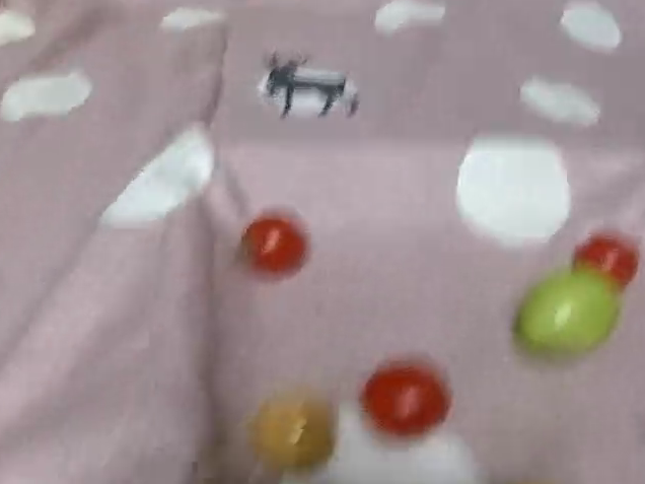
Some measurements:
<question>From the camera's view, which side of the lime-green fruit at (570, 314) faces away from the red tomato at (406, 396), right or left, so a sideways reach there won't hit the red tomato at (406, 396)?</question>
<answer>right</answer>
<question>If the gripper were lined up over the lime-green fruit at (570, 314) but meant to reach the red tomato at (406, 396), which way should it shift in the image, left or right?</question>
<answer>left</answer>
